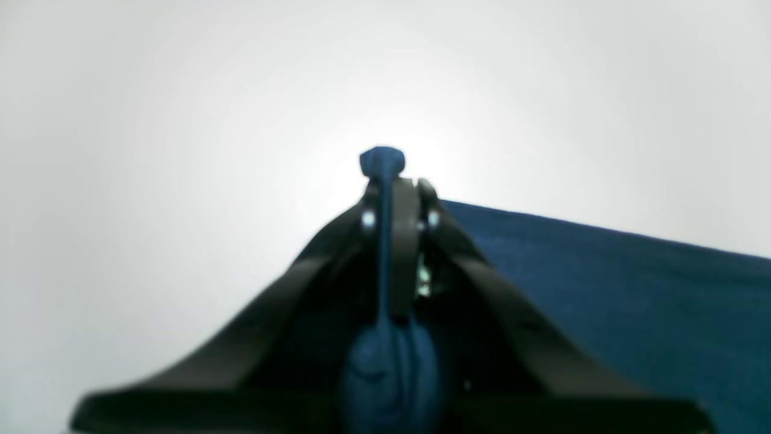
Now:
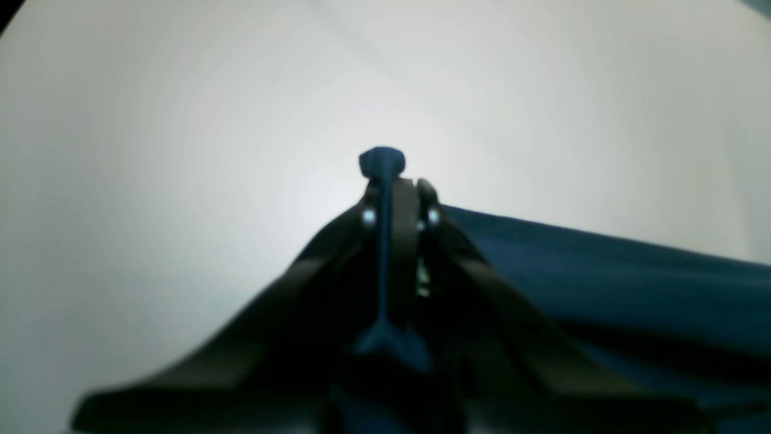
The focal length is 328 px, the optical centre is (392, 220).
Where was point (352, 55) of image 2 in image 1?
out of view
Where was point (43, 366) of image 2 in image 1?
out of view
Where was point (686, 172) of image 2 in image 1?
out of view
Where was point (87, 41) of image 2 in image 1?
out of view
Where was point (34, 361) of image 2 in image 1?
out of view
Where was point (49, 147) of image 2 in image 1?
out of view
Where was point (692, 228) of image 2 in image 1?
out of view
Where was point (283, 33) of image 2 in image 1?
out of view
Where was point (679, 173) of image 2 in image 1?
out of view
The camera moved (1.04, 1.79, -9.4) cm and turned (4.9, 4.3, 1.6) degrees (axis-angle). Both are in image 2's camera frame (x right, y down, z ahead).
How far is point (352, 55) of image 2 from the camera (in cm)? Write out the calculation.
In image 1: out of view, so can't triangulate
Depth ~ 23.8 cm
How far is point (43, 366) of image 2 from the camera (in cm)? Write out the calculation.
In image 1: out of view, so can't triangulate
Depth ~ 14.8 cm
